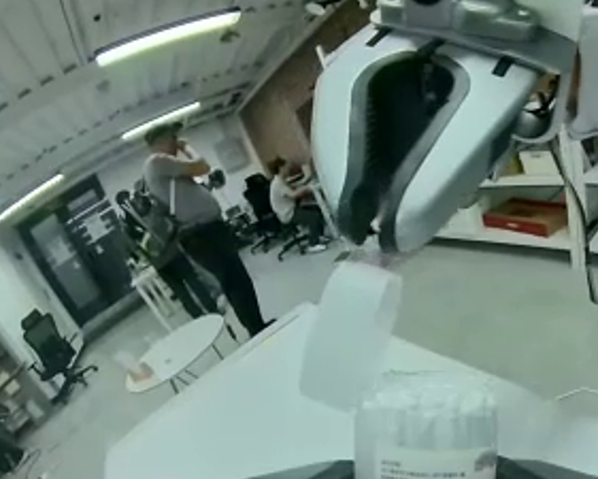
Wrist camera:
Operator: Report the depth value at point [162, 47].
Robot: Around 3.81 metres.
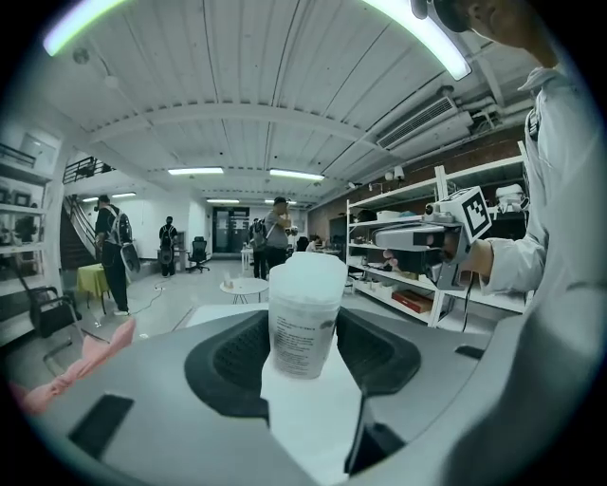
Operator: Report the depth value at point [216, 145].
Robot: Around 2.35 metres.
